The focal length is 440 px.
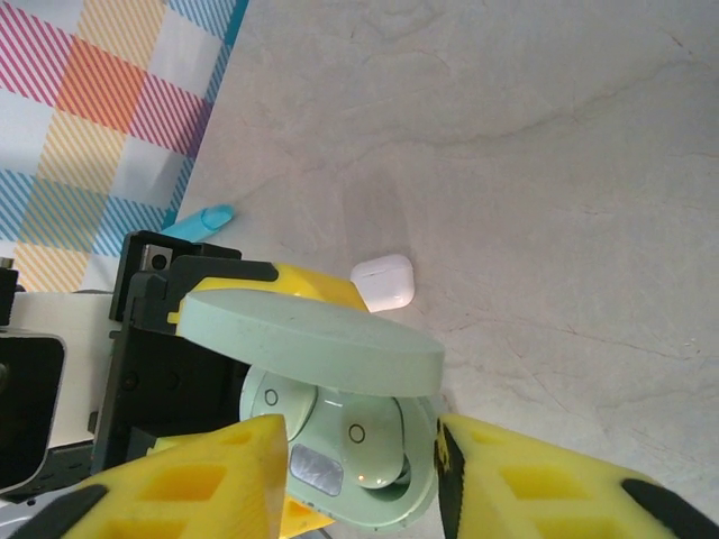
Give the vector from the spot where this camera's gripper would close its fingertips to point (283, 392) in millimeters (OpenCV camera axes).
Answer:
(-19, -5, 16)

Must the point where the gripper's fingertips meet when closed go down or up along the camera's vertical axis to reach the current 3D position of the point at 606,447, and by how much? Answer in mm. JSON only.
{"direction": "down", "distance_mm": 73}

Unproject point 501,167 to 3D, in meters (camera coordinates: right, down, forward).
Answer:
(0.112, -0.079, 0.335)

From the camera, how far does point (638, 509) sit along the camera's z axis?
0.185 ft

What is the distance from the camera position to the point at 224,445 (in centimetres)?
7.5

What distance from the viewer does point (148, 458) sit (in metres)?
0.071

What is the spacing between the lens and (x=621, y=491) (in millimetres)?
60

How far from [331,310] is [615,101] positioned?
291 mm

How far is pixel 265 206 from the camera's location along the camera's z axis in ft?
1.663

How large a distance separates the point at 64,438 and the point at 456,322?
0.263 m

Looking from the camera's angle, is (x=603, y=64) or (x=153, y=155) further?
(x=153, y=155)

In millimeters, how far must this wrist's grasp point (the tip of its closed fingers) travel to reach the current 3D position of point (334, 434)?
14

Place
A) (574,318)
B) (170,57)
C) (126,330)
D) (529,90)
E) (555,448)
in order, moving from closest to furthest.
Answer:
1. (555,448)
2. (126,330)
3. (574,318)
4. (529,90)
5. (170,57)

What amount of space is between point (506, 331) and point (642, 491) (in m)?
0.266

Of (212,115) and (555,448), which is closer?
(555,448)

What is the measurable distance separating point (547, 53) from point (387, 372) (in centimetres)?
33.9

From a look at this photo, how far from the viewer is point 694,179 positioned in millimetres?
259

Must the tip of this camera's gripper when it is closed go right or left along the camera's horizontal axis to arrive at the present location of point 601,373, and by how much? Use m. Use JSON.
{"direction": "right", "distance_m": 0.154}

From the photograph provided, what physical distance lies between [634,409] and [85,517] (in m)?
0.293

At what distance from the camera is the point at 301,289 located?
0.408 ft

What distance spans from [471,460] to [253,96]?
564 mm

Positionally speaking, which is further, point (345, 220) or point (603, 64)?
point (345, 220)

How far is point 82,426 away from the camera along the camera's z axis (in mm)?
153

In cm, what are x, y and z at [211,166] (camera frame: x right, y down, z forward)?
(-19.1, -14.0, 58.9)

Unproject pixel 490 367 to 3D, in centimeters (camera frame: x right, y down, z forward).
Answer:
(9.9, 7.0, 32.0)

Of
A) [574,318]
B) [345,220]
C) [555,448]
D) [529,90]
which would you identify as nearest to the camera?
[555,448]

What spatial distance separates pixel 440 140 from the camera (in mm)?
372
